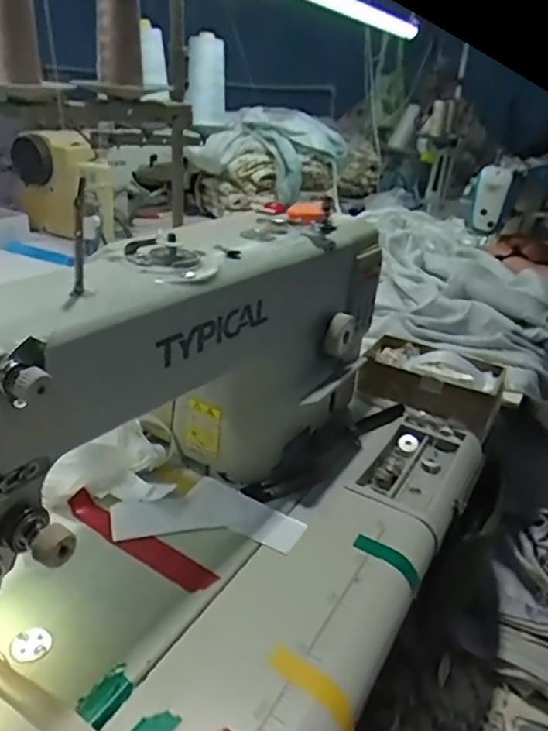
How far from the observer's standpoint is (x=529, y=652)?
0.746 metres

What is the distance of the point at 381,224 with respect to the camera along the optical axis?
169.9 centimetres

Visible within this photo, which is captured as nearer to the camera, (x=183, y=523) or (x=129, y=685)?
(x=129, y=685)

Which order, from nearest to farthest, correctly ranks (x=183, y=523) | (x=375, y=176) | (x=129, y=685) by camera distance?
(x=129, y=685) < (x=183, y=523) < (x=375, y=176)

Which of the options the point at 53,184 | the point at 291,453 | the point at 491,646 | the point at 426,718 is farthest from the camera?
the point at 53,184

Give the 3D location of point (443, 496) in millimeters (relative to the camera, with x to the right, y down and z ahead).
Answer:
(167, 129, 576)

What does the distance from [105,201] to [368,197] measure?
4.447 feet

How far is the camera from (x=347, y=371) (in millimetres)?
556

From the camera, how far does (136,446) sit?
53.2 cm

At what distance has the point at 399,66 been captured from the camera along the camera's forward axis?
1798mm

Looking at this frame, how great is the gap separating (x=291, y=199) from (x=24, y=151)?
65.1cm

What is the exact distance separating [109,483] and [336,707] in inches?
9.87

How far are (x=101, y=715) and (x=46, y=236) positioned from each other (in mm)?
1135

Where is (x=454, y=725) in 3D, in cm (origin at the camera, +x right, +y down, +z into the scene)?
(20.8, 41.4, 67.4)

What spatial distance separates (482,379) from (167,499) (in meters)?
0.406

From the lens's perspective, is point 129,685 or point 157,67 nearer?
point 129,685

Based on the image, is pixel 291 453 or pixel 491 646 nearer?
pixel 291 453

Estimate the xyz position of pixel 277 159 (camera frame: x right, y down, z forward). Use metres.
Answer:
(0.009, -0.519, 1.484)

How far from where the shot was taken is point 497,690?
72.9 cm

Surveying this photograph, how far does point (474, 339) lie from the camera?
907mm

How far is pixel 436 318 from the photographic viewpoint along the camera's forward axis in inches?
36.00

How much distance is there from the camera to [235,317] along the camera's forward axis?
0.406 metres

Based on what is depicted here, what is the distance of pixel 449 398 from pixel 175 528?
34.3 cm
